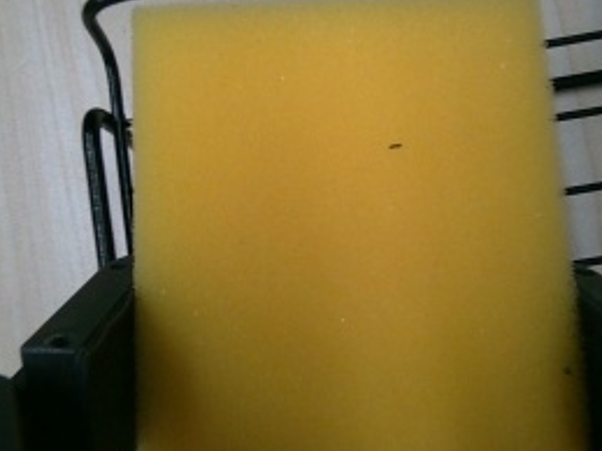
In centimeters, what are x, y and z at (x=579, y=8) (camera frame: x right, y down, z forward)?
(8.6, -6.7, 15.9)

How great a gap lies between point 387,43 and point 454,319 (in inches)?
1.59

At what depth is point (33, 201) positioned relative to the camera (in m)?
0.162

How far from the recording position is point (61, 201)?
161 mm

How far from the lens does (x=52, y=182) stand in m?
0.162

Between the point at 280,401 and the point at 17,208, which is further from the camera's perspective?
the point at 17,208

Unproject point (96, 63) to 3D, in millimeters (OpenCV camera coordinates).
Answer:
(-67, -53, 165)

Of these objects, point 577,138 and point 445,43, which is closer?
point 445,43

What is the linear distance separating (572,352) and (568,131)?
100 mm

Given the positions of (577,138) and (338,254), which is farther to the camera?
(577,138)

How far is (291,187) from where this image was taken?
71 mm

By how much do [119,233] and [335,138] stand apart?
0.357 ft

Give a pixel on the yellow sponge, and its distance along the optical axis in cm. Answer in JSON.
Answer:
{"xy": [347, 268], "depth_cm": 7.1}

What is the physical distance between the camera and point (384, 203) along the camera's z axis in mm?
70

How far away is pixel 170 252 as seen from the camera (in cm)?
7.0

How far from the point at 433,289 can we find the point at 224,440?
0.117 feet

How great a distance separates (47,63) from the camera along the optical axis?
0.166 m

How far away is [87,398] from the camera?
6.0 cm
